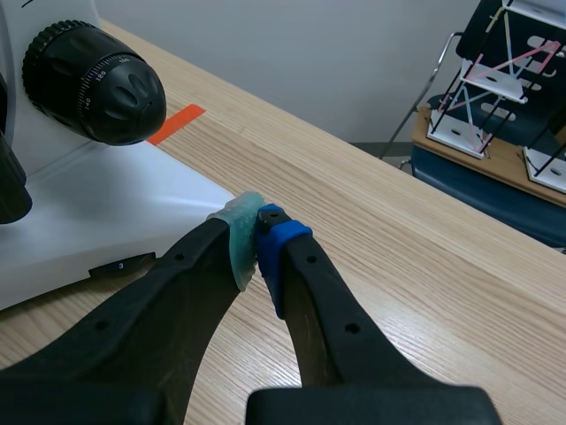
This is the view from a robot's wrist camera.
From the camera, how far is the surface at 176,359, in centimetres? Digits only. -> 8.4
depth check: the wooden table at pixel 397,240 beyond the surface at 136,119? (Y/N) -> Y
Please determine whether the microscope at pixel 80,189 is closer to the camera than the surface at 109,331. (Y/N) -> N
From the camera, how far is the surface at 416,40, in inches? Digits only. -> 42.1
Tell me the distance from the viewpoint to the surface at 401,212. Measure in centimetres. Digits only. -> 33.9
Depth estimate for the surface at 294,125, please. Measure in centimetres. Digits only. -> 39.7
